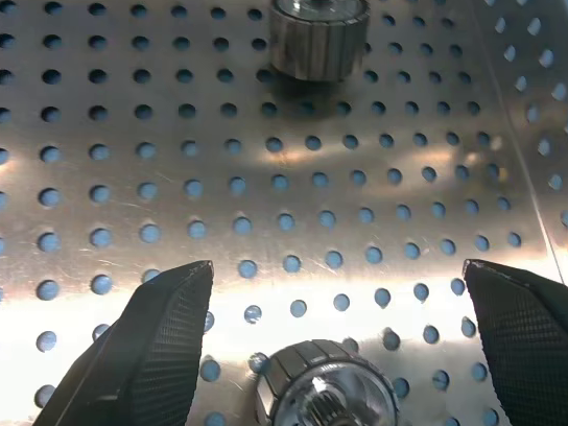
Query: What's the distance to the point at <115, 151> from the camera position?
Result: Approx. 6.7 inches.
Query: Can you tell how far the point at <111, 176> is from the camera?
Result: Approx. 6.5 inches.
Query: Give the depth of the point at <324, 190> relative to the camera.
Result: Approx. 7.0 inches.
Query: When you look at this picture and think about how far things are from the camera, which would you say is nearer, the point at <239, 275> or the point at <468, 22>?
Result: The point at <239, 275>.
Query: For this image, determine the depth of the point at <17, 20>.
Result: Approx. 7.1 inches.
Query: In this photo, does the point at <486, 207> lie less than 10 inches from the point the shot was taken from? Return a boolean.
Result: True
